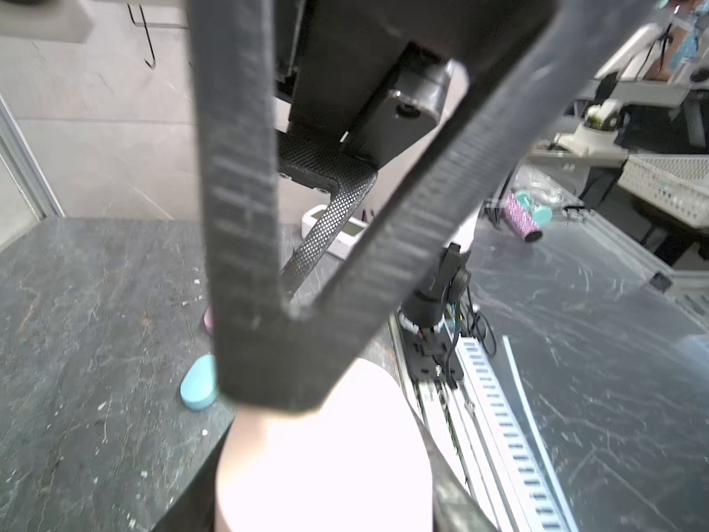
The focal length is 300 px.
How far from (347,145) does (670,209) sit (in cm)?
116.6

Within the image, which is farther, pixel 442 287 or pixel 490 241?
pixel 490 241

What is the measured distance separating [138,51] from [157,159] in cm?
18.7

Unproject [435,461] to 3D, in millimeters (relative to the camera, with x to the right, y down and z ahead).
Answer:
(17, 39, 67)

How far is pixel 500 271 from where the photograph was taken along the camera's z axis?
0.596 m

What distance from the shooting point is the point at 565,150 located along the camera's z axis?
1.109 m

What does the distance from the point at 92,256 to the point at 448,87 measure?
66.5 centimetres

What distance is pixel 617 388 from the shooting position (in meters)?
0.434

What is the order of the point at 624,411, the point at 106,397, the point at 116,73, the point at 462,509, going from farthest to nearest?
the point at 116,73, the point at 624,411, the point at 106,397, the point at 462,509

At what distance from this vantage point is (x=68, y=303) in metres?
0.428

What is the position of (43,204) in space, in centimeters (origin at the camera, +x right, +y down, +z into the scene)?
(-69.6, -12.7, 59.3)

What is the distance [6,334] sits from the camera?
14.89 inches

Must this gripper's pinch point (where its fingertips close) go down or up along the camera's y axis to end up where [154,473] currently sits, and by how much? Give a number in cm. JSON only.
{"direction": "down", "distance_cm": 15.1}

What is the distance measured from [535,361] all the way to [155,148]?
77.0cm

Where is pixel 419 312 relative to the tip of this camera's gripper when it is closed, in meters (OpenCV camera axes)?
(0.100, 0.014, 0.340)

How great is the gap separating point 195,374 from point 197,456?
13.05 inches

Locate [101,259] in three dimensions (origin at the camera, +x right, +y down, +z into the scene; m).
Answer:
(-0.470, -0.011, 0.507)

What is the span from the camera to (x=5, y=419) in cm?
30.7

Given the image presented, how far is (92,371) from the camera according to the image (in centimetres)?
35.9

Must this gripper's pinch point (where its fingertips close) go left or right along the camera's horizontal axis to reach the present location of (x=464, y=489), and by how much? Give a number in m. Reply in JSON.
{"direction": "right", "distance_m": 0.032}

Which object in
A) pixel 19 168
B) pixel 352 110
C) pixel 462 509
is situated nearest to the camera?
pixel 462 509

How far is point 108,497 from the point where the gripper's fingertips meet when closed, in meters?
0.333

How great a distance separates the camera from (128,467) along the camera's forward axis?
0.965ft

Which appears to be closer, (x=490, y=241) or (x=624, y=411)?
(x=624, y=411)

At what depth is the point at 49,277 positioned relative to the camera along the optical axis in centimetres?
46.0

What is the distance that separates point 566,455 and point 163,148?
2.610 ft

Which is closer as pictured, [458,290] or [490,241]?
[458,290]
